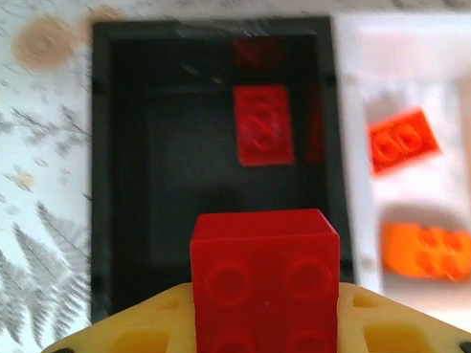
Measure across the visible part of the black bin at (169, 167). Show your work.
True size ~ 11.5 cm
Edges: (92, 173), (341, 162)
Size in the image = sqrt((341 - 92)**2 + (173 - 162)**2) = 249 px
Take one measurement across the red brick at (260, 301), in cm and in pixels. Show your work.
True size ~ 3.1 cm
Edges: (194, 305), (337, 298)
Size in the image = sqrt((337 - 194)**2 + (305 - 298)**2) = 143 px
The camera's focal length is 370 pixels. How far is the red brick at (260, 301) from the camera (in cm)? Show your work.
Distance = focal length * true size / size in the image = 370 * 3.1 / 143 = 8.0 cm
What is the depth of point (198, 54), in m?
0.20
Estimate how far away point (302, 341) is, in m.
0.08
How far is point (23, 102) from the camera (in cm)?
25.0
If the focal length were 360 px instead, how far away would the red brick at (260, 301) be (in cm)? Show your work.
Distance = focal length * true size / size in the image = 360 * 3.1 / 143 = 7.8 cm
